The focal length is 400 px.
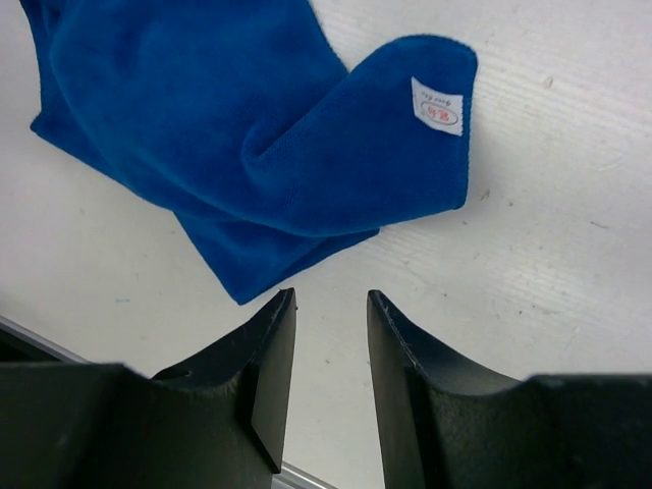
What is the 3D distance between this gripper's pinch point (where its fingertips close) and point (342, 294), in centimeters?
12.9

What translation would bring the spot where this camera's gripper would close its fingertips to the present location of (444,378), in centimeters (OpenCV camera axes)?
(2.1, 0.4, -7.9)

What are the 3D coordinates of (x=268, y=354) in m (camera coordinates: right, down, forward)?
(-0.014, 0.023, 0.088)

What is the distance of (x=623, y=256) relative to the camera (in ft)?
0.73

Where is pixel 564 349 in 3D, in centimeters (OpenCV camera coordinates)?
(14.3, 6.1, 24.6)

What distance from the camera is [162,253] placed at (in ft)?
1.01

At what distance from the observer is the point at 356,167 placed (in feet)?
0.70

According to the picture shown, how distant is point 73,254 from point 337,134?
26.4cm

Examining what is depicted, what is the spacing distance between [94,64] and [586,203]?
30.7 cm

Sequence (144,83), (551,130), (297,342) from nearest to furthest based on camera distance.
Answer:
(551,130) < (144,83) < (297,342)

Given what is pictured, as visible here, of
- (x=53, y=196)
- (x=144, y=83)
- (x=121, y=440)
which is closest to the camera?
(x=121, y=440)

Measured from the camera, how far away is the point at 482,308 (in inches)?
9.95

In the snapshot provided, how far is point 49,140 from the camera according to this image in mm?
297

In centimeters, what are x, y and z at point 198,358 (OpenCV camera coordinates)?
(-2.8, 2.2, 8.4)

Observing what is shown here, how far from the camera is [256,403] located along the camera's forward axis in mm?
75

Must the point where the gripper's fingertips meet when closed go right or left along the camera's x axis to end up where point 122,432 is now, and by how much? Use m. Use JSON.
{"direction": "left", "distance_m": 0.017}

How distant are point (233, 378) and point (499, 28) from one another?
0.22 meters

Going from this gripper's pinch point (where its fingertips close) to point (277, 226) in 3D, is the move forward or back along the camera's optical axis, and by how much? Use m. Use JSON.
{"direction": "forward", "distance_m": 0.077}

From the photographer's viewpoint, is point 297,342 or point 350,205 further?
point 297,342

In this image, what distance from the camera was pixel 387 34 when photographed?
220 mm

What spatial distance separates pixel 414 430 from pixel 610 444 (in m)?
0.04

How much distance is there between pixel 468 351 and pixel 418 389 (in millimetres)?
220

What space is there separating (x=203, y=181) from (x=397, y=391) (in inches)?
7.21

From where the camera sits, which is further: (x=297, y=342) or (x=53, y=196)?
(x=53, y=196)

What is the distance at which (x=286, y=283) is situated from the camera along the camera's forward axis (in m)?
0.29

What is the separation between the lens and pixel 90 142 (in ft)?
0.94
